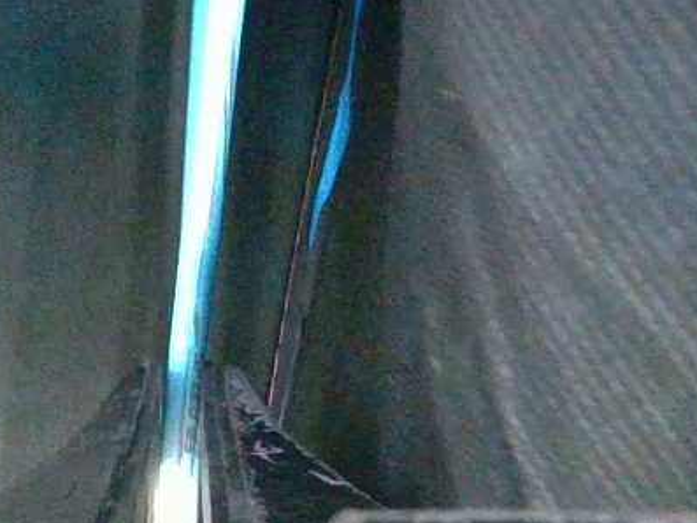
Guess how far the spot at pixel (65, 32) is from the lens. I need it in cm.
20.4 centimeters or so.
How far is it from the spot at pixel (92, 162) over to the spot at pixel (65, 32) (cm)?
approx 3.7 centimeters
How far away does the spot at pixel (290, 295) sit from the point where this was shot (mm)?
215 millimeters.
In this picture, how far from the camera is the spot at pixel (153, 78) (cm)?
Around 20.9 centimeters.
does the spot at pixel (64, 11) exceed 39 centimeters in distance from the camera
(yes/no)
No.
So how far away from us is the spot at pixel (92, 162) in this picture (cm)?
Around 21.0 centimeters.
